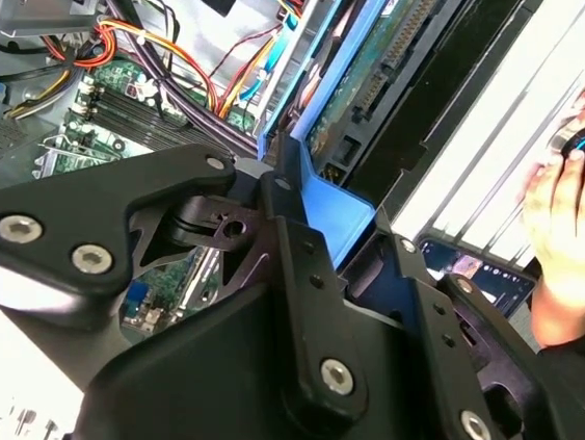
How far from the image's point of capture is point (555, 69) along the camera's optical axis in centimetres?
39.4

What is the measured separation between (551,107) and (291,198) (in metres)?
0.407

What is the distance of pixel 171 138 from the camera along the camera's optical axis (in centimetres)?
38.4

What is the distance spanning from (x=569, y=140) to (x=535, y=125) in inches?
1.35

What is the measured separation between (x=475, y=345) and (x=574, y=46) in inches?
15.86

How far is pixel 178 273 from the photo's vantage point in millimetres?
455

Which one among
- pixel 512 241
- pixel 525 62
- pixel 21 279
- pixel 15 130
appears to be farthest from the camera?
pixel 512 241

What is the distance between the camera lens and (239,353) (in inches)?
2.73

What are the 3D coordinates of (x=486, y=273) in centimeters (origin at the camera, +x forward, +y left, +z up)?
(48.2, -22.5, -6.1)

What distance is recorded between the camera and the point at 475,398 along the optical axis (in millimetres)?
76

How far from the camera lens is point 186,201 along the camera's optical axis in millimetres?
102

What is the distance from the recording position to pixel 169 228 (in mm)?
105

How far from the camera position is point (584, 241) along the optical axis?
400 mm

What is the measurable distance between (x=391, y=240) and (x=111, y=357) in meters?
0.087

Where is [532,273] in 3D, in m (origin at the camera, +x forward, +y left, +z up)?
(0.497, -0.287, -0.063)

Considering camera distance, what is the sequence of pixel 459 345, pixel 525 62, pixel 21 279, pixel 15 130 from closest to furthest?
pixel 21 279, pixel 459 345, pixel 15 130, pixel 525 62

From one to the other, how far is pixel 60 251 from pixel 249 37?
34.4 centimetres

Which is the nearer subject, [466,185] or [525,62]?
[525,62]

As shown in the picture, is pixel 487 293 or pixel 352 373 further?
pixel 487 293

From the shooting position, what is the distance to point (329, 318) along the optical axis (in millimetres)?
77

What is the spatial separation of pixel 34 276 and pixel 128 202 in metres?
0.026

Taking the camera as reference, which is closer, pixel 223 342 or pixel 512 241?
pixel 223 342

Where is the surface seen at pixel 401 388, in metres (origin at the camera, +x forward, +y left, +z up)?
(0.080, -0.021, -0.032)
